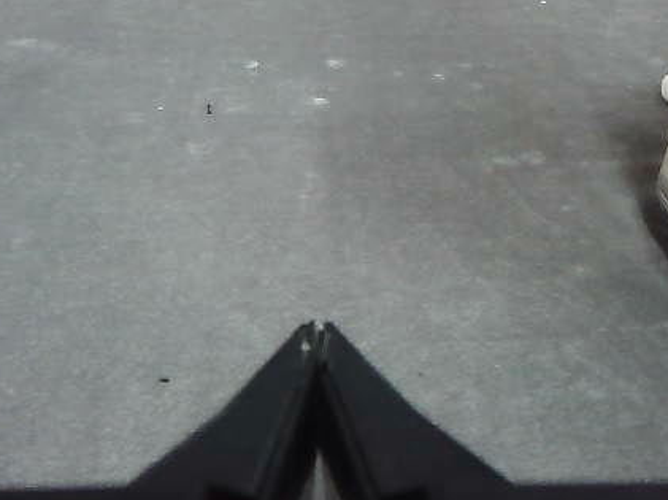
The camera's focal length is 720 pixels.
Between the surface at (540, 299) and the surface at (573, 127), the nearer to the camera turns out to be the surface at (540, 299).
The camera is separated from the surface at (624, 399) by 28.8 centimeters.
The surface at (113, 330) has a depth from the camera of 30.7 centimeters.
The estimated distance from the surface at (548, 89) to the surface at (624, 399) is 29.9 centimeters.
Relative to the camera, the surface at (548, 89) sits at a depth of 52.6 centimeters.
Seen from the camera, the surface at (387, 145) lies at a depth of 45.1 centimeters.
